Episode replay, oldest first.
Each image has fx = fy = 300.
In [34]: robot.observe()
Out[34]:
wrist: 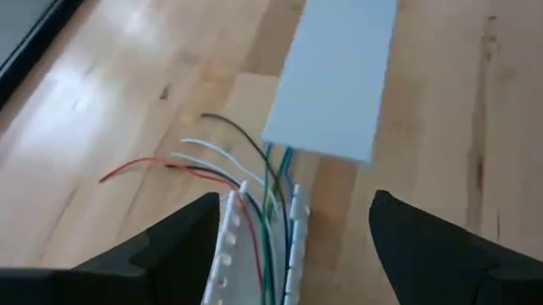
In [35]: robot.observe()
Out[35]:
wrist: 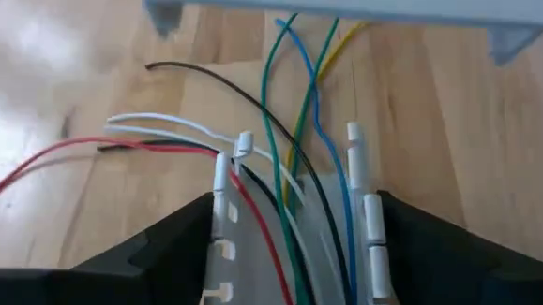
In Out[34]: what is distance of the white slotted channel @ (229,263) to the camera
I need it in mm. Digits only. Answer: 220
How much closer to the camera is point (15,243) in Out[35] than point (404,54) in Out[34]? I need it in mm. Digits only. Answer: 134
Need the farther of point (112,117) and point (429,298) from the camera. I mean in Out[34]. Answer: point (112,117)
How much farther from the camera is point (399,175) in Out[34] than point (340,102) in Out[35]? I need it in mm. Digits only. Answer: 79
